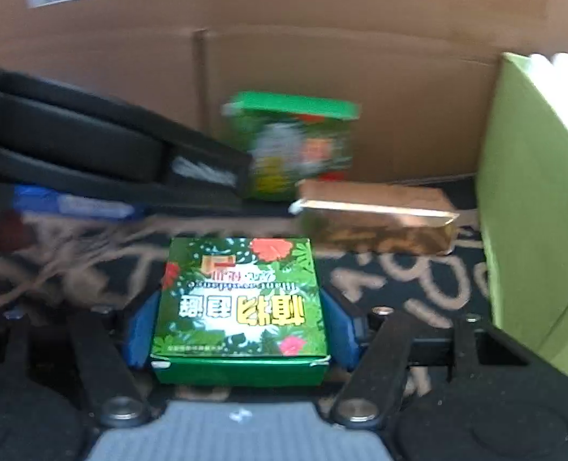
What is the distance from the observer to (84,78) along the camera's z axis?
20.5cm

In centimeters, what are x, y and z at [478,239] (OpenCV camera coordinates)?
(11.0, 0.7, 20.7)

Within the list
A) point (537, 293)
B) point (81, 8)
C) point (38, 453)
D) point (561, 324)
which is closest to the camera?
point (38, 453)

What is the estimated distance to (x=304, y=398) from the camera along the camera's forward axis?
12.4 centimetres

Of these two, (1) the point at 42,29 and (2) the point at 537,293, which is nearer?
(2) the point at 537,293

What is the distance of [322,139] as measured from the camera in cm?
21.0

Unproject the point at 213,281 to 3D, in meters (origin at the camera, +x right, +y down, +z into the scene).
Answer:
(-0.023, 0.017, 0.131)

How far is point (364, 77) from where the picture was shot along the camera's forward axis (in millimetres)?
208

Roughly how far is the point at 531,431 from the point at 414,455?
20 millimetres

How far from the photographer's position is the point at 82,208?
0.659 ft

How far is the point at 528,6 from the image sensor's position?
174 millimetres

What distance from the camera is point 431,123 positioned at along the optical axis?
22.5cm

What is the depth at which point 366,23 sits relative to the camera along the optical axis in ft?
0.618

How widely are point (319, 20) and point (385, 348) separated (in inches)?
6.71

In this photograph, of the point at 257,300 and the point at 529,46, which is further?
the point at 529,46

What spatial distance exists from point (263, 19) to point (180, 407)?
0.616 ft

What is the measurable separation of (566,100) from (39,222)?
0.910 feet

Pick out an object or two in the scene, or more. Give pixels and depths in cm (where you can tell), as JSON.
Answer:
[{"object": "flat green flowered box", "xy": [241, 310], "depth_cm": 12.4}, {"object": "light green open box", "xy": [561, 224]}]
